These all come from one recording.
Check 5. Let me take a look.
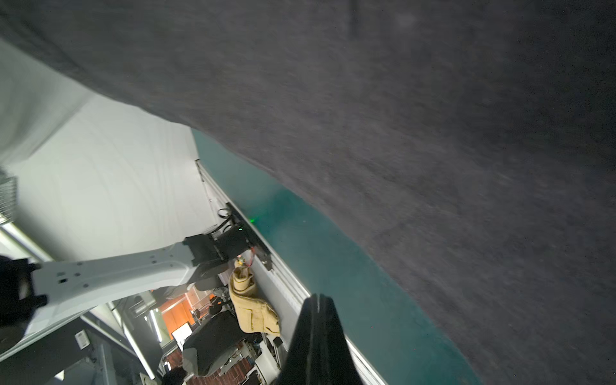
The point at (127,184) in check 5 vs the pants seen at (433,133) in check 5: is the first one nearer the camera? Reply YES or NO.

NO.

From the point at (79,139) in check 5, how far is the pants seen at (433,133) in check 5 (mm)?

I get 656 millimetres.

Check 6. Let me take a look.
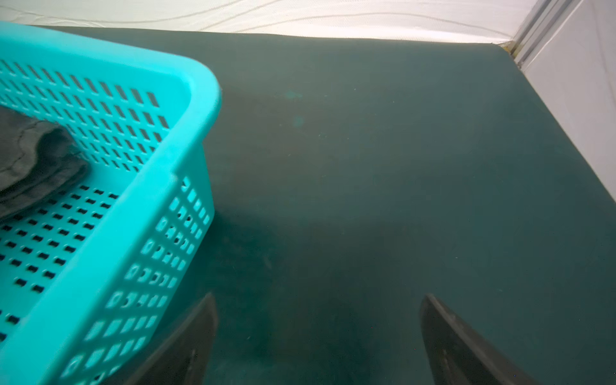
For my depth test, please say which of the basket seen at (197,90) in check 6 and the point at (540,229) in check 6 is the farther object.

The point at (540,229) in check 6 is the farther one.

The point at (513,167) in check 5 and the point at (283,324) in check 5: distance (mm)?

They're about 636 millimetres apart.

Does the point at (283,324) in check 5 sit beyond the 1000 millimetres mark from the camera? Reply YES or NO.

NO.

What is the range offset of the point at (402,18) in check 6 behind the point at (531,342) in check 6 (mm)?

168 millimetres, approximately.

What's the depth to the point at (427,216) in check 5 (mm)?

Looks like 136 millimetres.

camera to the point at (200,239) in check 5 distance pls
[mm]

That's 450 millimetres.

